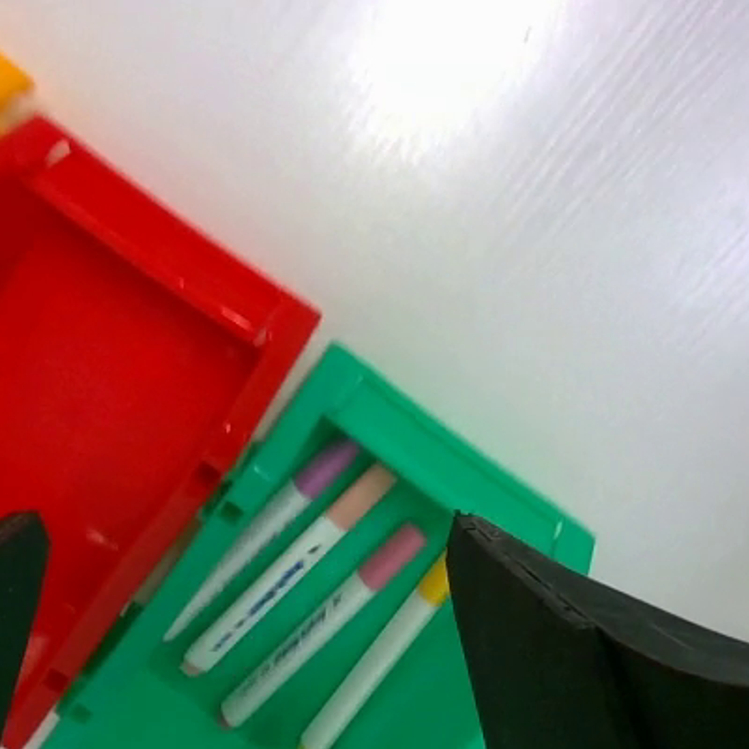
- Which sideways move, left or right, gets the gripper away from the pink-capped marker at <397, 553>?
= left
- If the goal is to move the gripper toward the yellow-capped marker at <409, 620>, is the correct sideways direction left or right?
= right
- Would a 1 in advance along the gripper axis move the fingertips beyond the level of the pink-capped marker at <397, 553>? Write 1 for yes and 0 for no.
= 0
